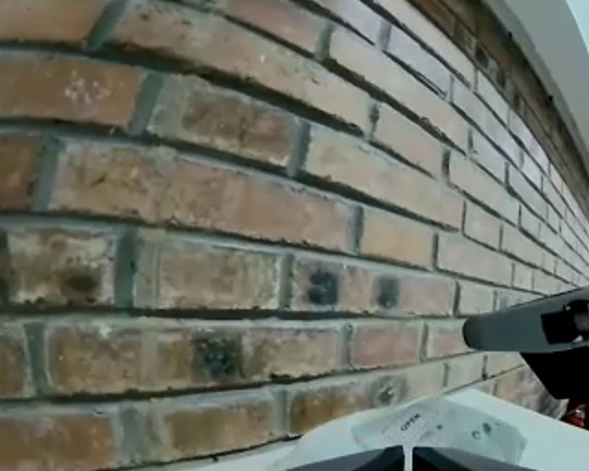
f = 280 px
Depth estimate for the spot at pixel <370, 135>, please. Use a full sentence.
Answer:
The range from the camera to the spot at pixel <370, 135> is 28.7 centimetres.
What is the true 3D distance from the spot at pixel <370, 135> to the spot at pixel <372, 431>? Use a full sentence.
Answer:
The direct distance between the spot at pixel <370, 135> and the spot at pixel <372, 431> works out to 27.5 centimetres.
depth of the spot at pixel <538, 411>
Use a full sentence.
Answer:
The distance from the camera to the spot at pixel <538, 411> is 51.0 centimetres.
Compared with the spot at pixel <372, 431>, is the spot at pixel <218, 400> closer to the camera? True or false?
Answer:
false
